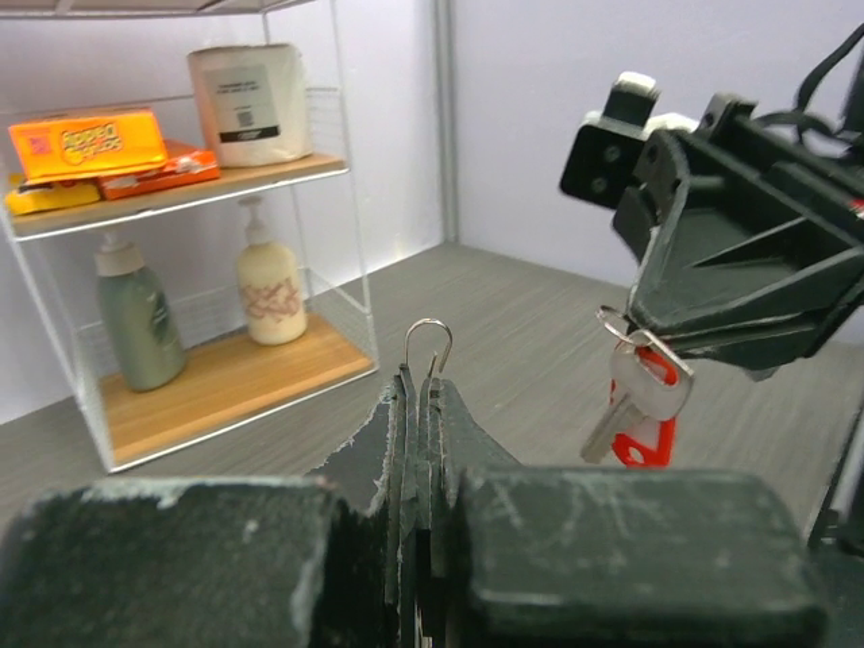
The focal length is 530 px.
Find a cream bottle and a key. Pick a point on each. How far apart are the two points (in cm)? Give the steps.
Cream bottle: pixel (267, 277), depth ≈ 65.2 cm
Key: pixel (643, 397), depth ≈ 15.2 cm
Gap in the image plane ≈ 27.6 cm
Depth gap = 65.2 - 15.2 = 50.0 cm
Distance = √(gap in the image plane² + depth gap²) = √(27.6² + 50.0²) = 57.1 cm
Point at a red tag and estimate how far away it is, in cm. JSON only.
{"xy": [635, 452], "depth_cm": 16.7}
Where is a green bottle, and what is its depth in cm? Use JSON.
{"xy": [132, 304], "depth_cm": 57.1}
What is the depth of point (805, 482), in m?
0.456
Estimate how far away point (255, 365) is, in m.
0.654
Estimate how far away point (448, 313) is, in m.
0.780
